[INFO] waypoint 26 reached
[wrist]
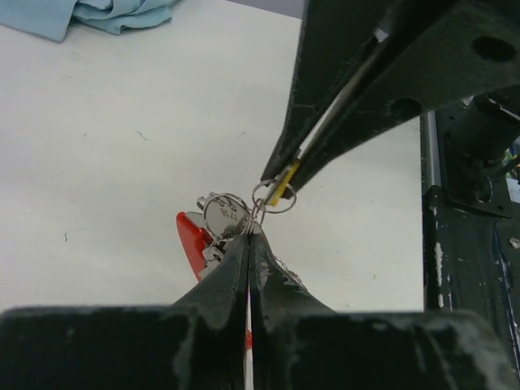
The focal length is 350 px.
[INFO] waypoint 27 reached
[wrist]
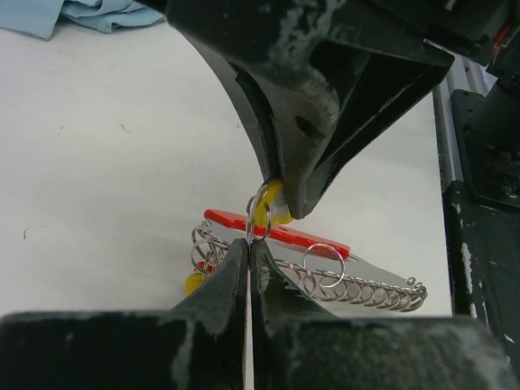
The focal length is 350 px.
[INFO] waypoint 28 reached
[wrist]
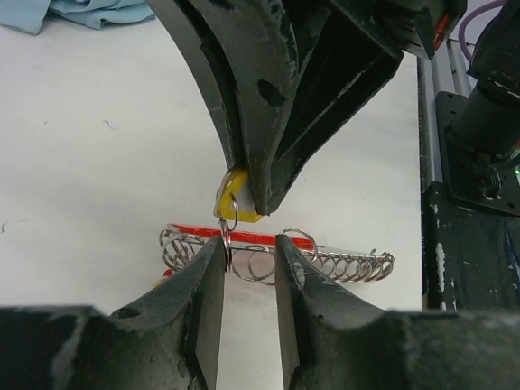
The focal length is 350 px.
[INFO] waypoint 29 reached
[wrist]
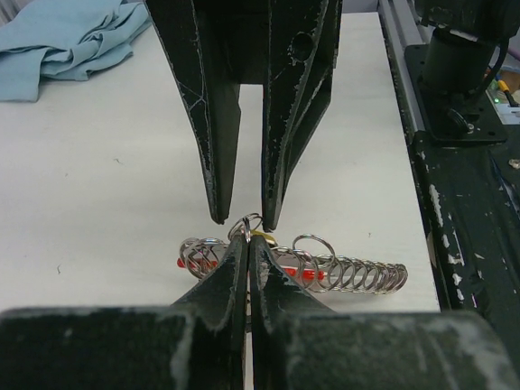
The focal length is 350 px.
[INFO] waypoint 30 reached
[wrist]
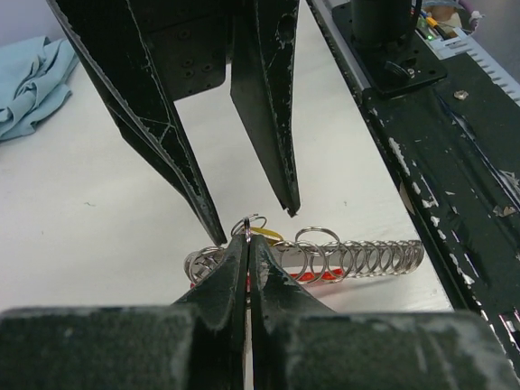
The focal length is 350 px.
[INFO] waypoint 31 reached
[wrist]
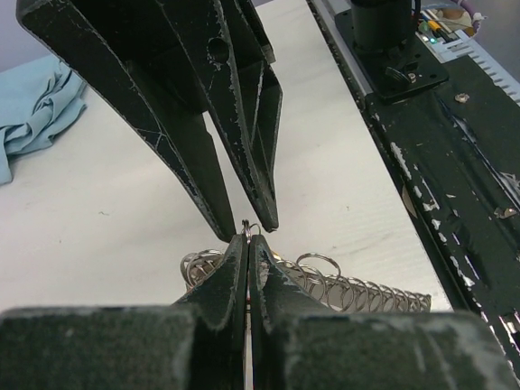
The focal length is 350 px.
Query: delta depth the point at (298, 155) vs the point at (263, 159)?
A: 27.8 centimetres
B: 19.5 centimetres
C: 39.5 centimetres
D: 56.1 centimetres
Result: B: 19.5 centimetres
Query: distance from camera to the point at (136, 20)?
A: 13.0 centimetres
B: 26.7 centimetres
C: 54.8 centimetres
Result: A: 13.0 centimetres
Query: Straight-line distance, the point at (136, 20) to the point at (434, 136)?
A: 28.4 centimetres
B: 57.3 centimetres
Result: A: 28.4 centimetres
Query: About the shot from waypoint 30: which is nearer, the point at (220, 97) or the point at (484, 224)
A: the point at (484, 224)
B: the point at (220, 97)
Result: A: the point at (484, 224)
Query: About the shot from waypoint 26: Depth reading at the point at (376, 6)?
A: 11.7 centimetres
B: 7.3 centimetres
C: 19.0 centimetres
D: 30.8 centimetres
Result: B: 7.3 centimetres
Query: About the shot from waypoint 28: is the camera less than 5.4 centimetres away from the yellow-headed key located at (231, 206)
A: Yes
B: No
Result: B: No
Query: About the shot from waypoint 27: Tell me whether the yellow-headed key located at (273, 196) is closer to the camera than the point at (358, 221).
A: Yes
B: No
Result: A: Yes
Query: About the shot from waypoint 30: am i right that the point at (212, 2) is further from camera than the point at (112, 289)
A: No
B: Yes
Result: A: No
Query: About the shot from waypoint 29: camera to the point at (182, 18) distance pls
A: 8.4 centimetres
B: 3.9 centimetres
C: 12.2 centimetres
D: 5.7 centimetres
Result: C: 12.2 centimetres
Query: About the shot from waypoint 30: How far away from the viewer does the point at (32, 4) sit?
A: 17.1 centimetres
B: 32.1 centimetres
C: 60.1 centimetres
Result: C: 60.1 centimetres
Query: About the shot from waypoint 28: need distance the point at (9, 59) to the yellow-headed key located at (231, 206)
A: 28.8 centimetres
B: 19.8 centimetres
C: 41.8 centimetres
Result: C: 41.8 centimetres
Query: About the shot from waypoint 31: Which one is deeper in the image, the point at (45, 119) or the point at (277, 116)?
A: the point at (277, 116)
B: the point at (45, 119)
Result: B: the point at (45, 119)
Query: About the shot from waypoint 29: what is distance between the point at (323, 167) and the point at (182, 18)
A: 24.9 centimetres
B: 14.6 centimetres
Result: A: 24.9 centimetres
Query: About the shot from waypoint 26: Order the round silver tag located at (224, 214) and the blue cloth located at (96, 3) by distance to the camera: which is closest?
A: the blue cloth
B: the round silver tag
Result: B: the round silver tag
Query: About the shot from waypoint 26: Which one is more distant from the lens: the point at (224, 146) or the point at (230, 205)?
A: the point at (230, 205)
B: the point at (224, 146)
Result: B: the point at (224, 146)
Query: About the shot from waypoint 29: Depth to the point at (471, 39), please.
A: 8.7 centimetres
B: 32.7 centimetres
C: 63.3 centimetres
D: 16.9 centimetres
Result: B: 32.7 centimetres
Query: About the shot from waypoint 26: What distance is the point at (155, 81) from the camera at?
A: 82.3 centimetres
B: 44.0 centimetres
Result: B: 44.0 centimetres
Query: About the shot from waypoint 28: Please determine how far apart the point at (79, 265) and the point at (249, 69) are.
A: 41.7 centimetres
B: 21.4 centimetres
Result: B: 21.4 centimetres
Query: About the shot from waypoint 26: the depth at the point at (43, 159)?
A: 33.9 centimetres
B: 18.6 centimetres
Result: A: 33.9 centimetres
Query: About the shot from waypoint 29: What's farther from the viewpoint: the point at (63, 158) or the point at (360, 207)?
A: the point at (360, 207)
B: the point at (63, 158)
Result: B: the point at (63, 158)
